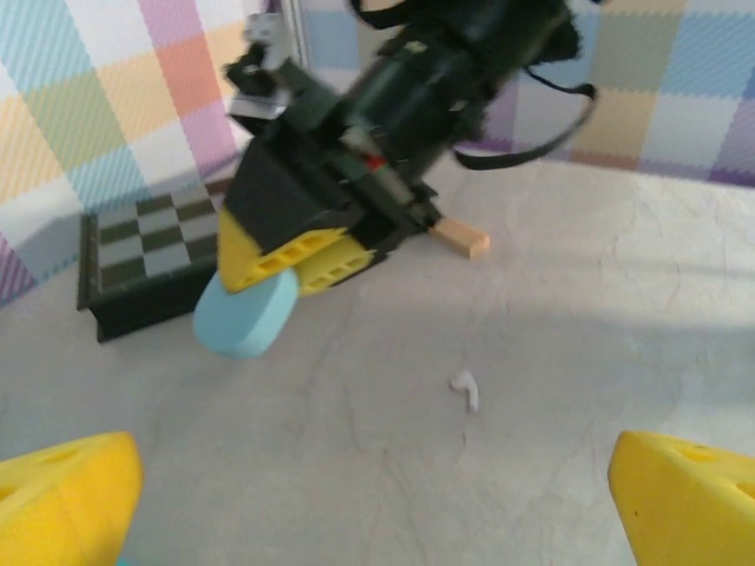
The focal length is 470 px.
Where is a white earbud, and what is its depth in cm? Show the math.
Location: (464, 381)
Edges: (455, 373), (478, 401)
Span in the image = √((478 - 455)² + (401 - 373)²) = 36 px
Actual span ≈ 2.6 cm
Distance = focal length × actual span / span in the image = 470 × 2.6 / 36 = 33.9 cm
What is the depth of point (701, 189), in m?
0.537
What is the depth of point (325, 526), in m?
0.277
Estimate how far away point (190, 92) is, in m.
0.647
